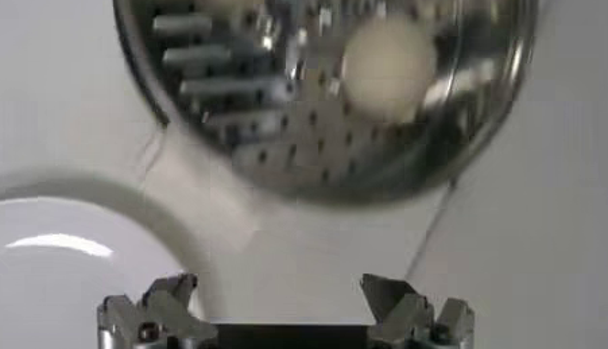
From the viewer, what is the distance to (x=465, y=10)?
1.257 ft

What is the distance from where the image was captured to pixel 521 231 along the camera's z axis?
62.9 centimetres

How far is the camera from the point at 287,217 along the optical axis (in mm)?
497

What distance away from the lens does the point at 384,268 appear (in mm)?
547

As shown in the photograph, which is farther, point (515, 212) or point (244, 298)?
point (515, 212)

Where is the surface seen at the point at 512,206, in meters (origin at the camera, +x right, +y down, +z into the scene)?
(0.278, 0.044, 0.623)

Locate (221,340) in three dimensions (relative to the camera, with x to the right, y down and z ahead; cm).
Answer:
(-2.9, 5.8, 15.2)

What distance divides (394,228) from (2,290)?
427 mm

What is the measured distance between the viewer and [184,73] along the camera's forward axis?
310 millimetres

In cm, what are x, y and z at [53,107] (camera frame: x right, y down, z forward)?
(-24.1, -6.5, 40.1)

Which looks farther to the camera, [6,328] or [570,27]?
[570,27]

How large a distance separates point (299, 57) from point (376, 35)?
6.0cm

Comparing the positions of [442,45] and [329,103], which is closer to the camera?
[329,103]

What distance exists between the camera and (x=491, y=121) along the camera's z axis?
1.065 feet

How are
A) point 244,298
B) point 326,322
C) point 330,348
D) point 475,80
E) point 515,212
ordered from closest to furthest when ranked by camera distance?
point 330,348 → point 475,80 → point 244,298 → point 326,322 → point 515,212

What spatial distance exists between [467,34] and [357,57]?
10.4cm

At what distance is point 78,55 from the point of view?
1.341 ft

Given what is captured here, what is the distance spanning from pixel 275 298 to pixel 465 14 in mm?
338

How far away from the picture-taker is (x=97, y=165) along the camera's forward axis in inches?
16.45

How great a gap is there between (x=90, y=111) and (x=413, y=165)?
30.4 centimetres

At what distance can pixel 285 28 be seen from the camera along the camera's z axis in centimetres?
34.0

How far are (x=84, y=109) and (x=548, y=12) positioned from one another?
611 mm

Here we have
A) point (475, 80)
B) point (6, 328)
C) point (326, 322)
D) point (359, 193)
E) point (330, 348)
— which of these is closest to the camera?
point (330, 348)
